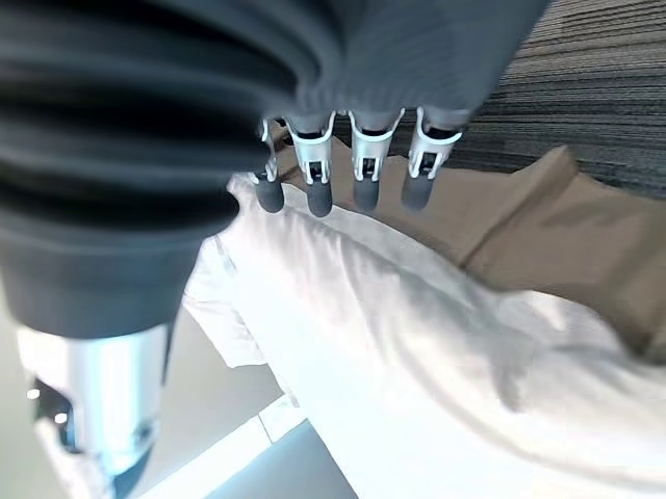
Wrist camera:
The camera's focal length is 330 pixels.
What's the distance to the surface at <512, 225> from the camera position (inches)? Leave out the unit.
13.6
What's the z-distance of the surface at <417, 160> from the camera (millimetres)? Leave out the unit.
132
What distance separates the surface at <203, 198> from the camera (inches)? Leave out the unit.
2.5
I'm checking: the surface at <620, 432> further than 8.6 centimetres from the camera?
Yes.
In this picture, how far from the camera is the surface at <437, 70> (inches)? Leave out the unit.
2.7
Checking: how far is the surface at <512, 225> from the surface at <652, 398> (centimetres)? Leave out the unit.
22.7
